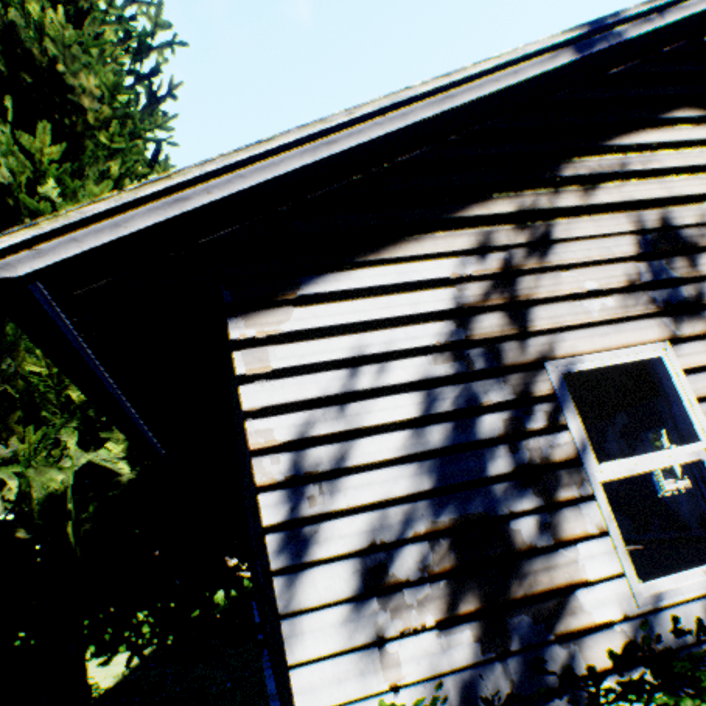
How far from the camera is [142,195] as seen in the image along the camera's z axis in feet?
8.99

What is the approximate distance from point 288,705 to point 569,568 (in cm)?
210

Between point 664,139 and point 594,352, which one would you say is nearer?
point 594,352

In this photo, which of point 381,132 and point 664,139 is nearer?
point 381,132

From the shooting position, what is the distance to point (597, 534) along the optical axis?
3.15m

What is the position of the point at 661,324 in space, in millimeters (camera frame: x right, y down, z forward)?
(2294, -203, 3906)

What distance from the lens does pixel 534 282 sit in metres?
3.82

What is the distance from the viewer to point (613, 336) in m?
3.77

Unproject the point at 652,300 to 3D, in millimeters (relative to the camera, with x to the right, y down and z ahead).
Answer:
(2262, -383, 3978)

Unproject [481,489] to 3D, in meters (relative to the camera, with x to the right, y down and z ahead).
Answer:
(0.79, 0.85, 3.11)

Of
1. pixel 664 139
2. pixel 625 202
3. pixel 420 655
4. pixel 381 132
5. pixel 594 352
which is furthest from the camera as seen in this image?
pixel 664 139

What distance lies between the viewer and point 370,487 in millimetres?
2972

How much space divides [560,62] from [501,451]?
300 cm

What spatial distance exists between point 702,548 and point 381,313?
10.6 m

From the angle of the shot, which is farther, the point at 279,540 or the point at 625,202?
the point at 625,202

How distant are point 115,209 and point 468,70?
8.53 feet

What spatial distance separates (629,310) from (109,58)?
48.3 feet

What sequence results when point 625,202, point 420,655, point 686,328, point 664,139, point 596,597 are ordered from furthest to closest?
point 664,139
point 625,202
point 686,328
point 596,597
point 420,655

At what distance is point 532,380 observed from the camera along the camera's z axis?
349 centimetres

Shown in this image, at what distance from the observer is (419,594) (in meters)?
2.79

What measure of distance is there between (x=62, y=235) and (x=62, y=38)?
10.00m

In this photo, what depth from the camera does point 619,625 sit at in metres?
2.96

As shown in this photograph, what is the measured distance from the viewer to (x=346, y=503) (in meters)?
2.91
